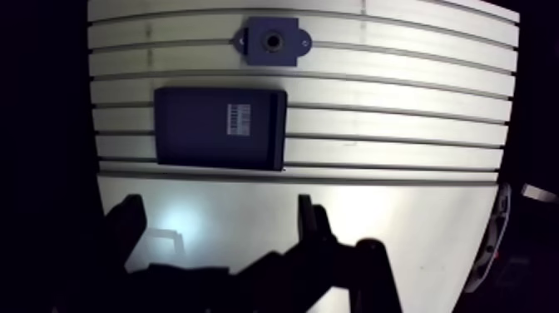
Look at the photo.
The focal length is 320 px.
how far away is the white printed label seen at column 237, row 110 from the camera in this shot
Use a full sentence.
The distance between the lens and the white printed label seen at column 237, row 110 is 19.7 in.

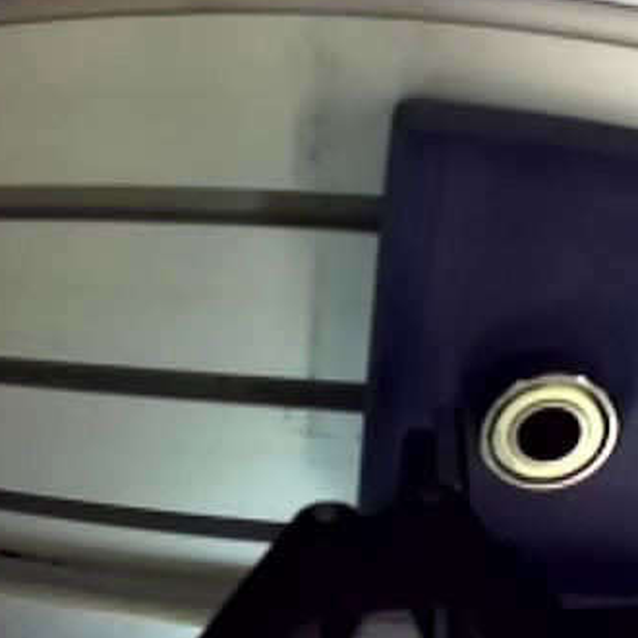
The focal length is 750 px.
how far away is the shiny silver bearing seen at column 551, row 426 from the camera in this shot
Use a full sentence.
The distance between the lens and the shiny silver bearing seen at column 551, row 426 is 7.1 in.

